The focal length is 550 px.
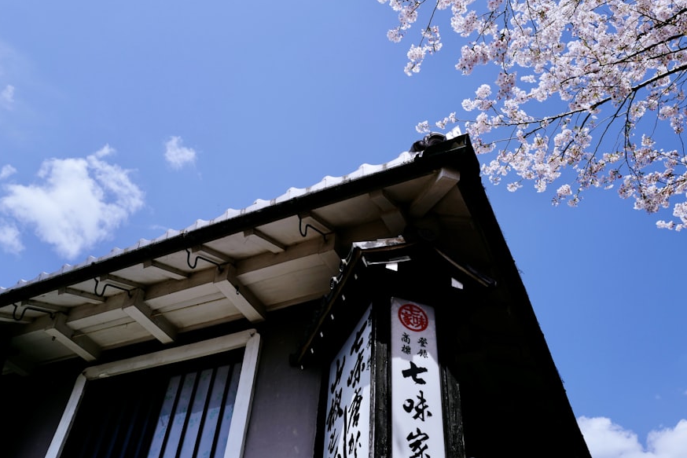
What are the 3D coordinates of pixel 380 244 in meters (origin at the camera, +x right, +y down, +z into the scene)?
(0.36, 0.15, 5.38)

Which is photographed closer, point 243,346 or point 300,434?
point 300,434

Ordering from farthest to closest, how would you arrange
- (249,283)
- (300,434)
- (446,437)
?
(249,283) → (300,434) → (446,437)

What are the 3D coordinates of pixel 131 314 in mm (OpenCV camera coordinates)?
(-2870, 1161, 7343)

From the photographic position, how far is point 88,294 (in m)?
7.43

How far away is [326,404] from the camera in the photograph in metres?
5.84

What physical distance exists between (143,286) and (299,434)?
9.97 feet

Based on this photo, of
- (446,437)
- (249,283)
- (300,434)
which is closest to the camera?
(446,437)

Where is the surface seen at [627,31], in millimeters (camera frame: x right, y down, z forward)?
(3957, -2760, 7828)

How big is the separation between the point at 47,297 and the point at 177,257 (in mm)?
2182

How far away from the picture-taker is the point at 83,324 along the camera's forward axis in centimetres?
784

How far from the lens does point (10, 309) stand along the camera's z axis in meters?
7.74

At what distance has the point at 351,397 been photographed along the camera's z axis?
16.8ft

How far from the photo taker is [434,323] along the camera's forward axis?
541cm

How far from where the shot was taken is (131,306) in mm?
7251

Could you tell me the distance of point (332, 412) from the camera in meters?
5.56

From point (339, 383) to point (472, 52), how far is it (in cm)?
538

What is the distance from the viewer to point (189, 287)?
23.2ft

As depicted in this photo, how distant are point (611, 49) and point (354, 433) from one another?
6549 mm

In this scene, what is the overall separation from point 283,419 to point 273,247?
77.9 inches

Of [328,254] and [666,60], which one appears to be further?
[666,60]

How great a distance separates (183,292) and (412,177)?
11.4ft
